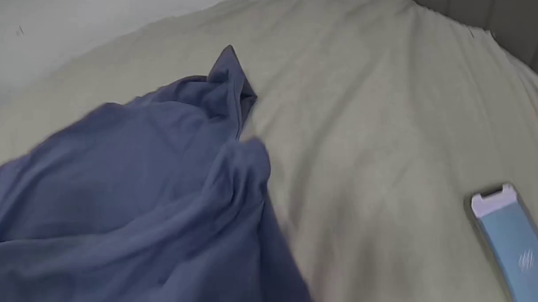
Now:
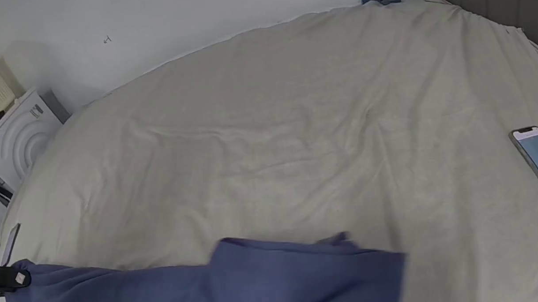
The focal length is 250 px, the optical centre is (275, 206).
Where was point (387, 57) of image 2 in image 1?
[294, 59]
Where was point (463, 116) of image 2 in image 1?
[390, 167]
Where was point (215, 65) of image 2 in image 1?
[103, 67]
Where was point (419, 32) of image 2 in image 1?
[352, 25]
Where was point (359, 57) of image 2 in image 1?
[255, 58]
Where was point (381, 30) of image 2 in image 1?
[303, 21]
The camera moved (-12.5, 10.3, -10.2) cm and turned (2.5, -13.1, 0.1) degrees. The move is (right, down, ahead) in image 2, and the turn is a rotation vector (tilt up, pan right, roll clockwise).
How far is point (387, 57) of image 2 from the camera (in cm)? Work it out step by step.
In image 1: (294, 59)
Lens distortion: too large to triangulate
Depth by eye ≈ 41.1 cm
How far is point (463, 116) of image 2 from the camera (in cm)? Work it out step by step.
In image 1: (390, 167)
Lens distortion: too large to triangulate
Depth by eye ≈ 27.9 cm
